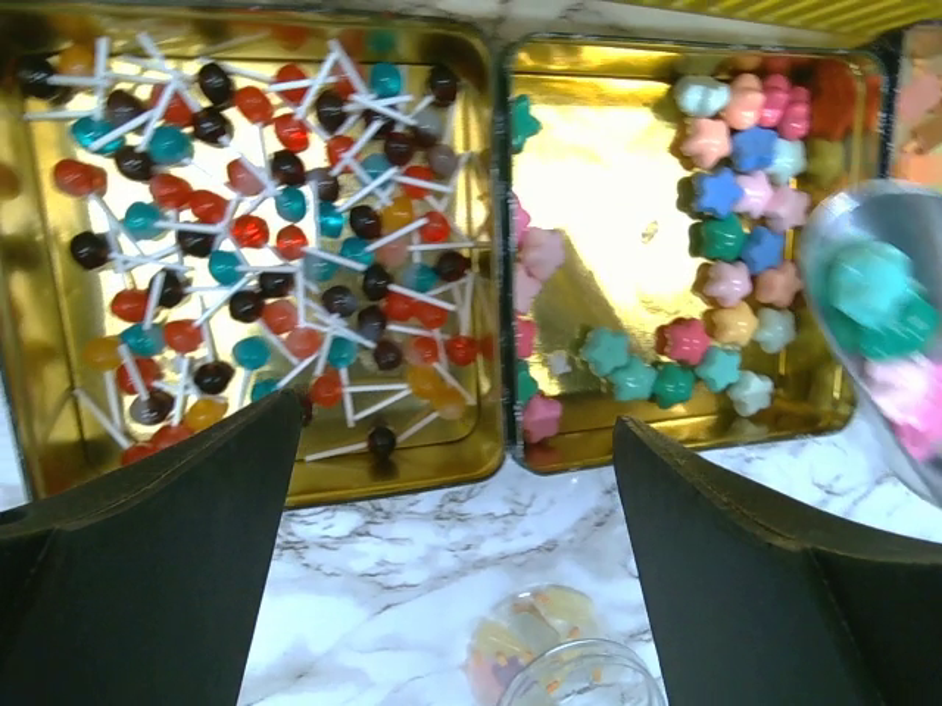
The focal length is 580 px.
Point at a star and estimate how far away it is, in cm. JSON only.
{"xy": [717, 368], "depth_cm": 28.9}
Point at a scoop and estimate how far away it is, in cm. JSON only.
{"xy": [898, 214], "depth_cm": 16.6}
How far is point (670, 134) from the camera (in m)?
0.279
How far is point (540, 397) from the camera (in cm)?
27.2
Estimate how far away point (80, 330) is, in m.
0.229
